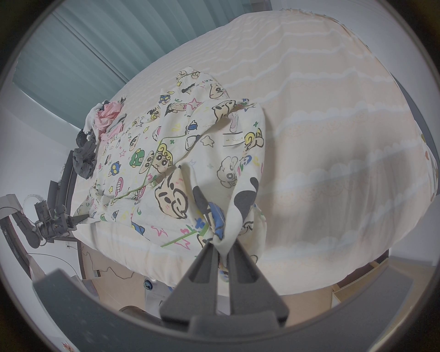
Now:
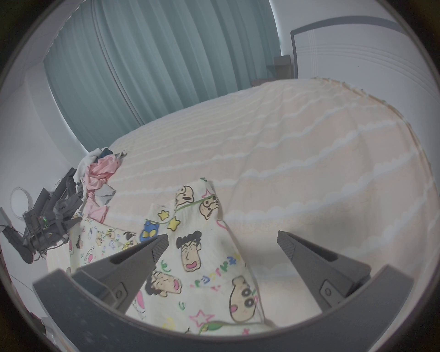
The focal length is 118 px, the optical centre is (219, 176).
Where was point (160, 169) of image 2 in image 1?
[160, 84]
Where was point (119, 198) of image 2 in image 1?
[132, 113]
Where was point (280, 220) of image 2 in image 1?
[234, 67]
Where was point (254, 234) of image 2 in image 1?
[220, 75]
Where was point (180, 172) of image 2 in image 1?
[175, 77]
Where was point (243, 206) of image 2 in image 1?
[214, 70]
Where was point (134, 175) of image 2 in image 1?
[140, 98]
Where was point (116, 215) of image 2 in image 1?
[133, 119]
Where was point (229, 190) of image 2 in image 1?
[207, 69]
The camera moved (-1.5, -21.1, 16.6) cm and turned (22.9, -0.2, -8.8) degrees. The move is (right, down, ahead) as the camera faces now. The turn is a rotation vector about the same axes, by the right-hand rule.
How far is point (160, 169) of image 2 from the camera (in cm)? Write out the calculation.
In image 1: (160, 84)
Lens distortion: too large to triangulate
Depth by eye ≈ 33.5 cm
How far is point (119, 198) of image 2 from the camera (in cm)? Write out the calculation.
In image 1: (132, 113)
Lens distortion: too large to triangulate
Depth by eye ≈ 30.0 cm
